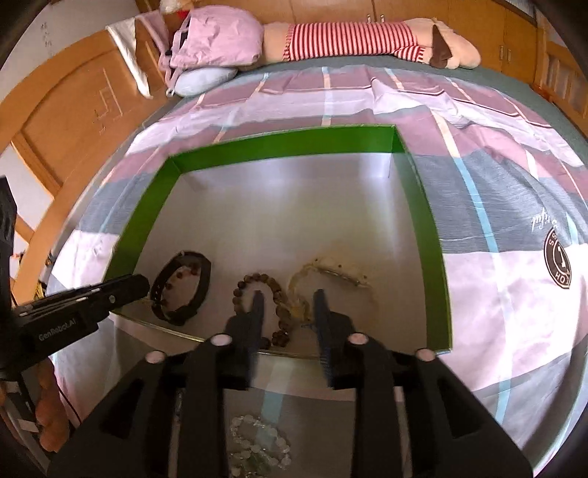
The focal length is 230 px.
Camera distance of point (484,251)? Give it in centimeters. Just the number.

17

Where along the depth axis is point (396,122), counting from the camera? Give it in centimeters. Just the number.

31

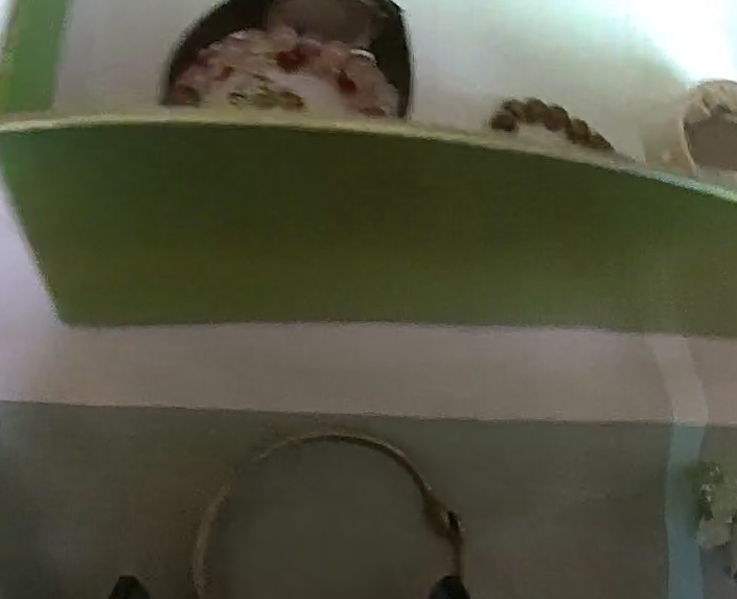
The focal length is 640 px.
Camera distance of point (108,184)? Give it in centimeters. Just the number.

9

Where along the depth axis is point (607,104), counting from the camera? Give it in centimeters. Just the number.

22

